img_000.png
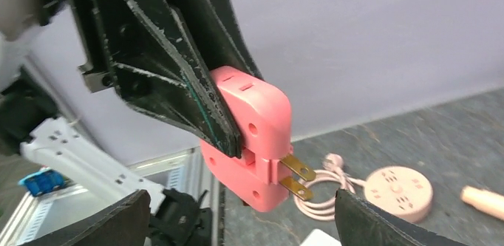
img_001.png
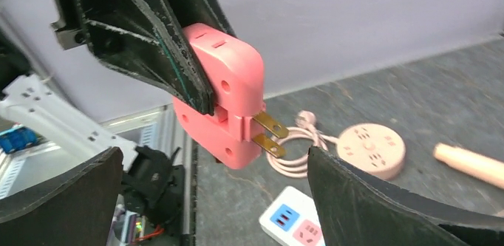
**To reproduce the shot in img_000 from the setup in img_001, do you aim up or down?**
up

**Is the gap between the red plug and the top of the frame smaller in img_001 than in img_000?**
yes

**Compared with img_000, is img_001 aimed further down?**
yes

